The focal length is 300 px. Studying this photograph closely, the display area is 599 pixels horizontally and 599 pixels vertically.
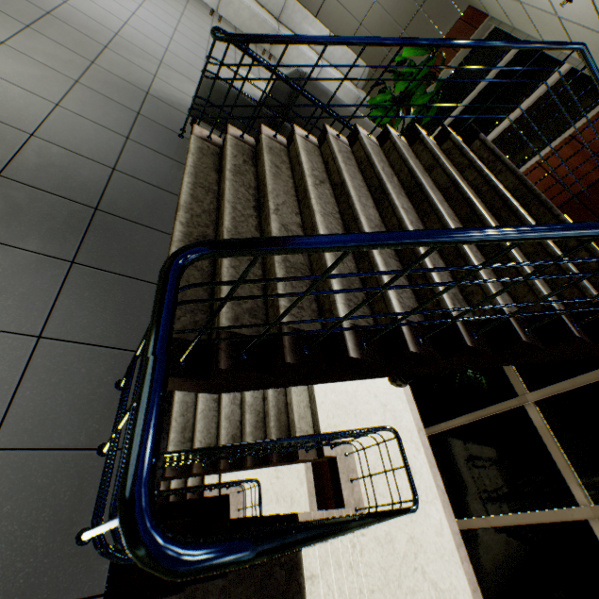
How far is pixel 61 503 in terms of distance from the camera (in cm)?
120

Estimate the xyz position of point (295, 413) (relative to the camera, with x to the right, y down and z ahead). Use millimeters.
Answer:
(-53, 1642, 4341)

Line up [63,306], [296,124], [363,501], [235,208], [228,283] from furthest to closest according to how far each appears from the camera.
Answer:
[363,501] > [296,124] > [235,208] > [63,306] > [228,283]

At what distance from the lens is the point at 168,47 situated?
165 inches

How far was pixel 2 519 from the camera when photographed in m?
1.09

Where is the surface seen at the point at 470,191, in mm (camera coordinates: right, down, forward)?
(1531, -964, 2708)

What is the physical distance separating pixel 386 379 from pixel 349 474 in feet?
6.71

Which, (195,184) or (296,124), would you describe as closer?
(195,184)

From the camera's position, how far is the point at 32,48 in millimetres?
2596

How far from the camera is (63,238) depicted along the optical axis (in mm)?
1812

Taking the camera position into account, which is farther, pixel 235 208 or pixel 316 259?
pixel 235 208

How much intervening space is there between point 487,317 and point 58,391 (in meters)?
2.17

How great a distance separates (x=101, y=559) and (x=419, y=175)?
3206mm

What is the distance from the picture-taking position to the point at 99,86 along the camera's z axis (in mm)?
2831

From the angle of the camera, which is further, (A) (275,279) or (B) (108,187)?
(B) (108,187)

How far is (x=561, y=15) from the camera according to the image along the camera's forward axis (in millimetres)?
4248

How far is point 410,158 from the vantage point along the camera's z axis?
2.99 metres

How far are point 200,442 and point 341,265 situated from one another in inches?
132

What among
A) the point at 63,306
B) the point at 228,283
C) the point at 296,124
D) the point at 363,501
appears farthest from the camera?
the point at 363,501

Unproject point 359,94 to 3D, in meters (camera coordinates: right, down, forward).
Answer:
(1.56, -5.30, 7.82)

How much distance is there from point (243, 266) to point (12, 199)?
4.53ft

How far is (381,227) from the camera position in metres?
2.44

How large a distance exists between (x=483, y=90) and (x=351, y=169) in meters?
6.00
